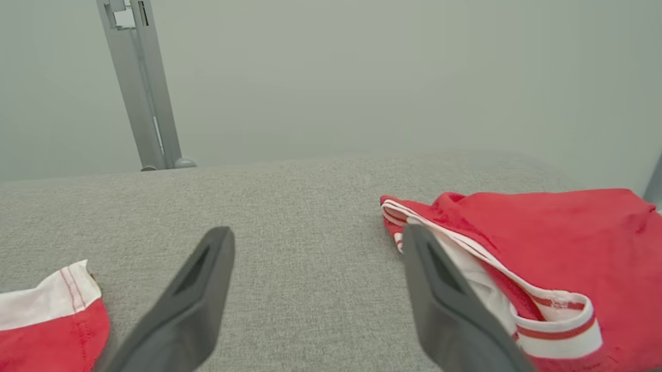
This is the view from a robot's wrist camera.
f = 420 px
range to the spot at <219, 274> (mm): 91
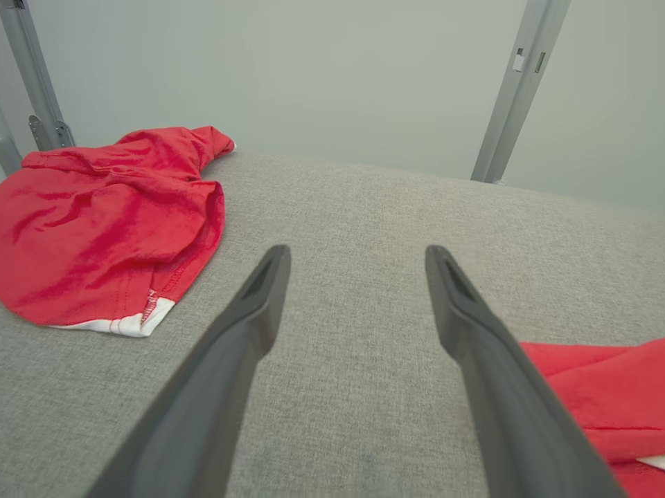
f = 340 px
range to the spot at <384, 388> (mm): 187
